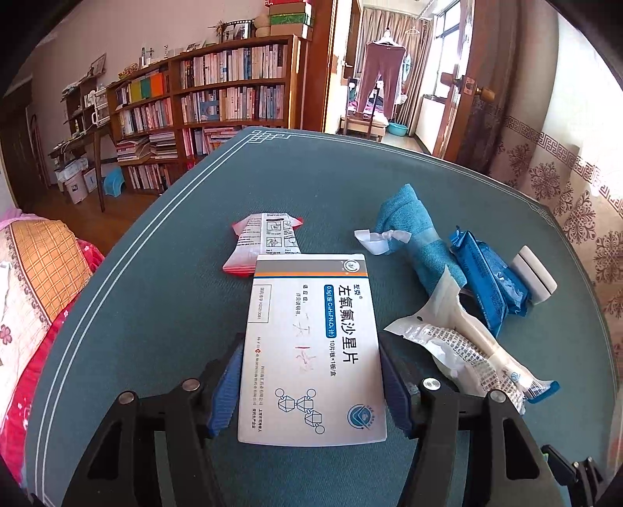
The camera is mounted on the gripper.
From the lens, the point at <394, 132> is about 129 inches away.
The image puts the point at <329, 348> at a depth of 4 inches.
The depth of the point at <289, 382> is 4 inches.
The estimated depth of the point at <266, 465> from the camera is 4 inches.
